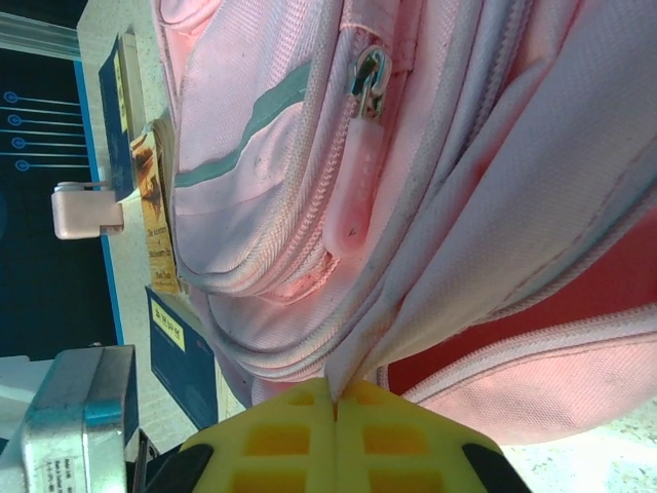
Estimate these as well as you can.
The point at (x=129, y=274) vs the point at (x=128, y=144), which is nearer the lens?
the point at (x=128, y=144)

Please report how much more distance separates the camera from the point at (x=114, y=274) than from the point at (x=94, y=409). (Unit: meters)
0.540 m

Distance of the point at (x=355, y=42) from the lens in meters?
0.118 m

